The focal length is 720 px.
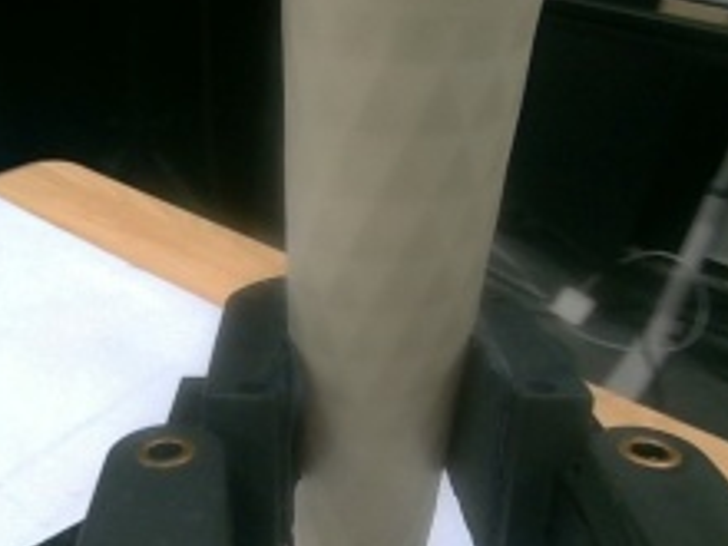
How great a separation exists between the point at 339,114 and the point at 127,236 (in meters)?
0.420

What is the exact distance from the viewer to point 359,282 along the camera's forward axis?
0.080m

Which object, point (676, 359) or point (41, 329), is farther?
point (676, 359)

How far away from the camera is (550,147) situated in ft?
5.576

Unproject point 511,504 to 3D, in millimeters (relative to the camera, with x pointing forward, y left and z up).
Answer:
(80, -16, -26)

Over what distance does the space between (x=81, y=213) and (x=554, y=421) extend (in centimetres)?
45.9

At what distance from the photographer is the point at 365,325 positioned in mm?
83

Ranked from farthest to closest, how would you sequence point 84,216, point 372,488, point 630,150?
point 630,150, point 84,216, point 372,488

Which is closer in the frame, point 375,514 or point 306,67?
point 306,67

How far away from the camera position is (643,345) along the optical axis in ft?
4.904

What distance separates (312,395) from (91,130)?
1.563 metres

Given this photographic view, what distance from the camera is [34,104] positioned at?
53.47 inches

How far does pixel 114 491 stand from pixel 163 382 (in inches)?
10.65

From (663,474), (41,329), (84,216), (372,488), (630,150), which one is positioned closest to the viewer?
(663,474)

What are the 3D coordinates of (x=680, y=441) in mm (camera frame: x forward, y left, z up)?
(76, -33, -18)

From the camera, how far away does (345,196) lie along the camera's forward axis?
76mm

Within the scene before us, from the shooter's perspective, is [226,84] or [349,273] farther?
[226,84]

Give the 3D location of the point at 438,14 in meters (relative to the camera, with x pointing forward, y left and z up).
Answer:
(0.066, -0.006, 0.023)

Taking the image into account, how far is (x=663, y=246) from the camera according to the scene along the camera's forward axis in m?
1.534

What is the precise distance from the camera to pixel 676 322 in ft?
4.837

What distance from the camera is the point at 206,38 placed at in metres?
1.337

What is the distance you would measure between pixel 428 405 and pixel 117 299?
1.040 feet
